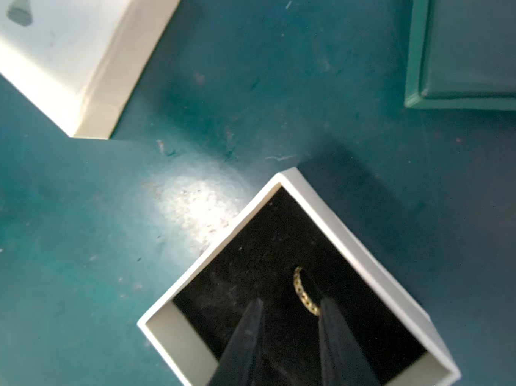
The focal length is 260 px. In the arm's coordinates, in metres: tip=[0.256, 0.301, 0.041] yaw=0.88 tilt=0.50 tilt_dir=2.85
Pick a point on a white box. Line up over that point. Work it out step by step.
White box: pixel (65, 24)
Going straight down, the gripper lands at: (309, 287)
Offset right in the image ≈ -0.104 m
Offset up in the image ≈ 0.112 m
Image right, in the arm's axes = (cos(yaw), sin(yaw)) = (cos(0.88), sin(0.88)) = (0.637, 0.771)
Image up, in the arm's axes = (-sin(yaw), cos(yaw)) = (-0.771, 0.637)
Move = offset right × image right + offset up × image up = -0.104 × (0.637, 0.771) + 0.112 × (-0.771, 0.637) = (-0.153, -0.009) m
Goal = tip + move = (0.256, 0.301) + (-0.153, -0.009) = (0.103, 0.292) m
Distance to move = √((-0.153)² + (-0.009)²) = 0.153 m
Already lined up (within 0.02 m)? 0.153 ≥ 0.02, so no
